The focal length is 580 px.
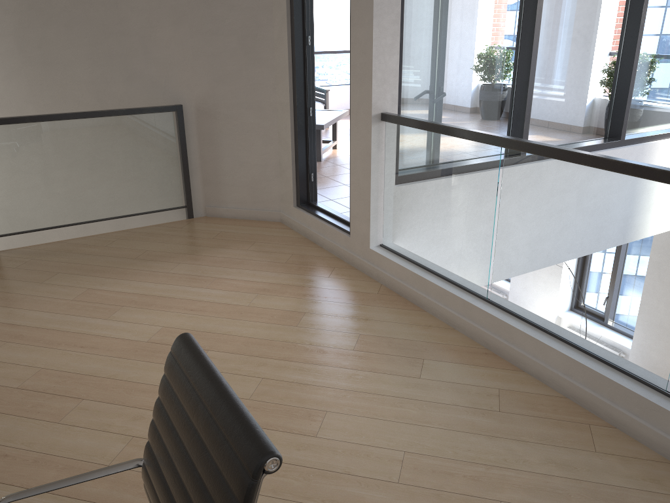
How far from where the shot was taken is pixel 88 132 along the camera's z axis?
4.61 metres

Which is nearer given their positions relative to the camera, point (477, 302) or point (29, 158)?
point (477, 302)

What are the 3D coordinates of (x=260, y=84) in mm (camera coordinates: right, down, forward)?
(-608, -1368, 4747)

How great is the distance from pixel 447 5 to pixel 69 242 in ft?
11.1

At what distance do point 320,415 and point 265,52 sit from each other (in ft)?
10.3

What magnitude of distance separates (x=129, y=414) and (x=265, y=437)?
6.19 ft

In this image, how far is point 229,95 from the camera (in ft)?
15.9

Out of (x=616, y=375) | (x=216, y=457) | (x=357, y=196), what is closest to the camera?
(x=216, y=457)

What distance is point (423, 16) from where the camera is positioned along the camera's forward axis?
3.80 m

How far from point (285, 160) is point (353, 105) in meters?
1.19

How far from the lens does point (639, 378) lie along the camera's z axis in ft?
8.07

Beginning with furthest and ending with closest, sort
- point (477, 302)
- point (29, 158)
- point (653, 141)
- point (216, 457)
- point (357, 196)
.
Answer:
1. point (653, 141)
2. point (29, 158)
3. point (357, 196)
4. point (477, 302)
5. point (216, 457)

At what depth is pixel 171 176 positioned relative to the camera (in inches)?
199

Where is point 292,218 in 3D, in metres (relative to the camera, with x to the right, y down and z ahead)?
(-0.36, -0.28, 4.92)

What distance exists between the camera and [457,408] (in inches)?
103

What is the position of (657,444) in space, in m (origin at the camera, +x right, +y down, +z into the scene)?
(1.29, 0.77, 2.33)

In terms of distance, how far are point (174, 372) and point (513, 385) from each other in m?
2.01

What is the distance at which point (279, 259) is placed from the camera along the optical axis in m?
4.30

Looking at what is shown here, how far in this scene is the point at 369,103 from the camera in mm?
3627

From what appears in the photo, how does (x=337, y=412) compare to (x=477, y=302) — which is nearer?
(x=337, y=412)

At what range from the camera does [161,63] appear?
4898mm

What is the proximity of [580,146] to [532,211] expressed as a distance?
2.44 meters

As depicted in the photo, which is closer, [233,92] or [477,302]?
[477,302]
